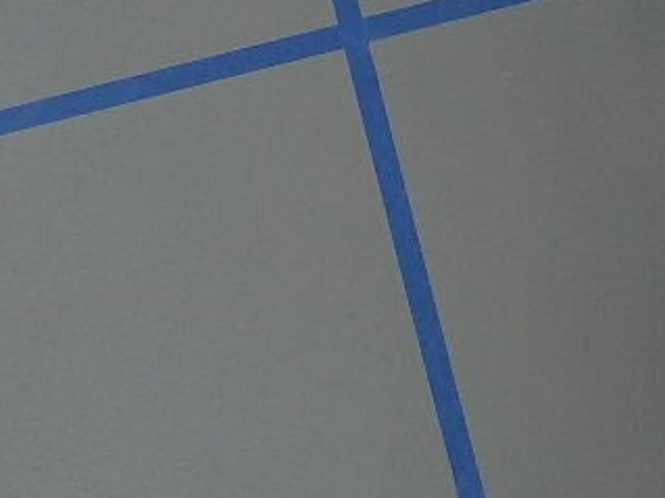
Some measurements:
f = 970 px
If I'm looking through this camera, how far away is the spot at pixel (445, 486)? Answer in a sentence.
The depth is 38.4 cm.

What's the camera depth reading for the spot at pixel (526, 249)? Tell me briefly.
Approximately 37.9 cm.

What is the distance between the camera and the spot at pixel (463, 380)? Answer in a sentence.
I'd say 38.3 cm.

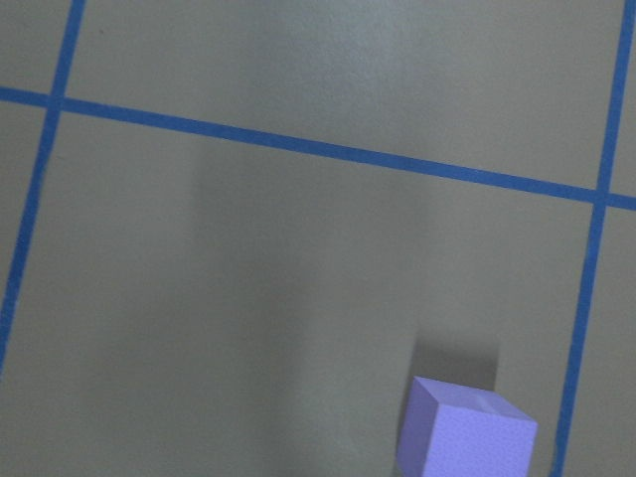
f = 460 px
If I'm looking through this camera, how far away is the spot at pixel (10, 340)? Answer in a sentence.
The depth is 31.8 cm.

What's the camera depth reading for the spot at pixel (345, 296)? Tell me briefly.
Approximately 32.8 cm.

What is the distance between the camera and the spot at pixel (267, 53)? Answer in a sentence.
I'd say 33.2 cm.

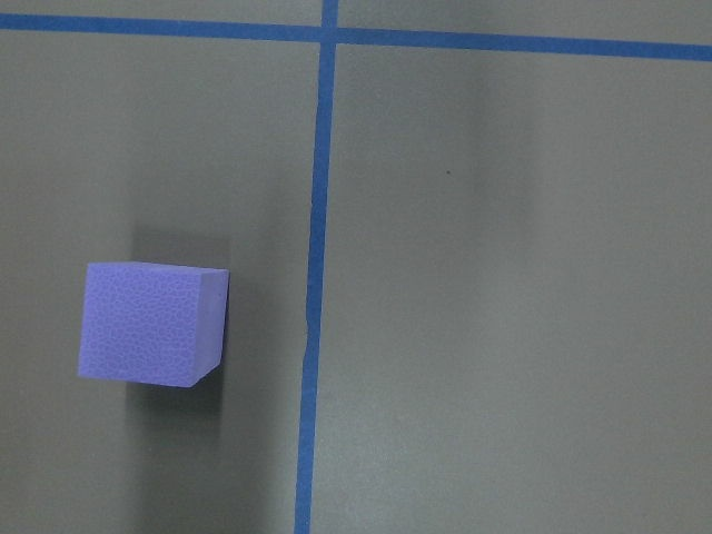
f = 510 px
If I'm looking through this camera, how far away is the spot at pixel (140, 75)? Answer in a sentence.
The depth is 32.7 cm.

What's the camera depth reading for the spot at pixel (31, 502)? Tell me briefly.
Approximately 33.2 cm.

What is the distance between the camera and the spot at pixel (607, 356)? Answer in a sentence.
I'd say 32.7 cm.

